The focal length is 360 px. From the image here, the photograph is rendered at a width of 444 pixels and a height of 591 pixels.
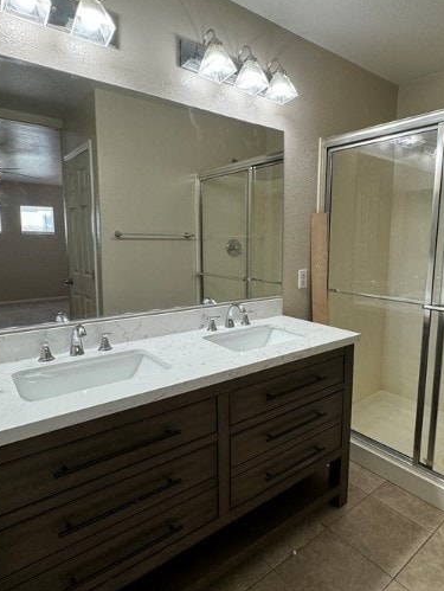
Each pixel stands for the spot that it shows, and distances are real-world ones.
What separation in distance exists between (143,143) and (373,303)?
6.31 ft

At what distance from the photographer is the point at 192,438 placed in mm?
1195

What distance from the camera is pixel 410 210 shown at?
2514 millimetres

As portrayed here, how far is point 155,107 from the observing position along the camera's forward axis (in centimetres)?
161

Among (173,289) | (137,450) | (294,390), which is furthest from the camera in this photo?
(173,289)

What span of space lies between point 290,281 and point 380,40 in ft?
4.85

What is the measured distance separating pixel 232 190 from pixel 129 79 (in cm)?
66

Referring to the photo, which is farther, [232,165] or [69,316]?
[232,165]

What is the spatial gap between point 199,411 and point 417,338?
6.57 ft

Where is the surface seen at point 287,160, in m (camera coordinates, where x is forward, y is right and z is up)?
(2.04, 0.39, 0.78)

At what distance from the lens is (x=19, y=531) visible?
97 cm

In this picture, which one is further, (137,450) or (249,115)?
(249,115)

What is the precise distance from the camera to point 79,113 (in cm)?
146

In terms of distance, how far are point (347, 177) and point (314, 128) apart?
0.41 m

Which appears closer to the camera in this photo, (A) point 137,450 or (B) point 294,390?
(A) point 137,450

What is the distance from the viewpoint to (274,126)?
196cm

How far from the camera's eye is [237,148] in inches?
73.6

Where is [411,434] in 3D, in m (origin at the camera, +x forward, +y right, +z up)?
(2.30, 1.28, -0.93)

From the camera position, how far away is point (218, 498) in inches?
50.7

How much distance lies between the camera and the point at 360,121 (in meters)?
2.34

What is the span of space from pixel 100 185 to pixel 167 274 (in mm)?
465

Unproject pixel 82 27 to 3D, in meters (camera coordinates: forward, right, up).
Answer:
(1.37, -0.49, 0.98)

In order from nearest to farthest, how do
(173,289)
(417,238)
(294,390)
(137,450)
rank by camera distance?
(137,450) → (294,390) → (173,289) → (417,238)
